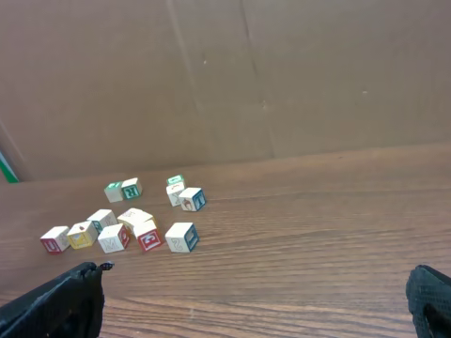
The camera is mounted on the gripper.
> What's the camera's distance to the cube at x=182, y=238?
The camera is 41.0 centimetres from the cube at x=182, y=238.
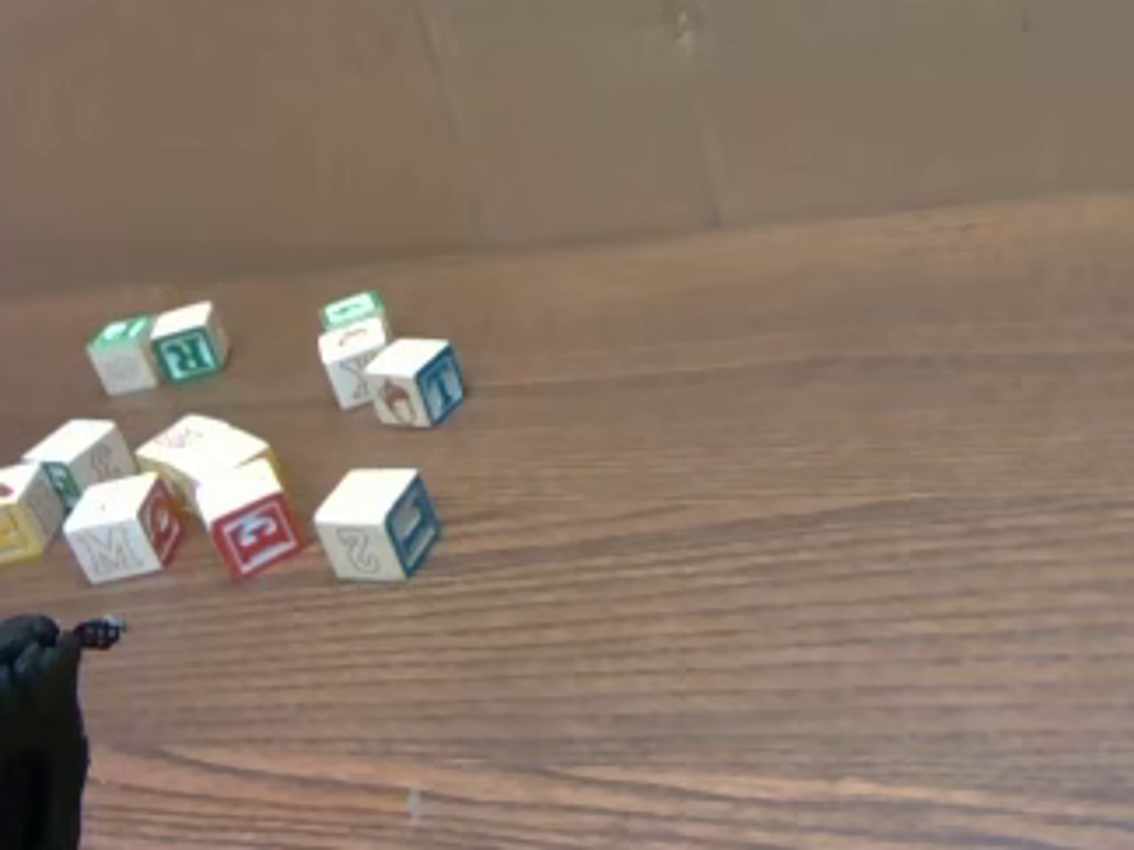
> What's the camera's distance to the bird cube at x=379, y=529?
The camera is 41.4 centimetres from the bird cube at x=379, y=529.
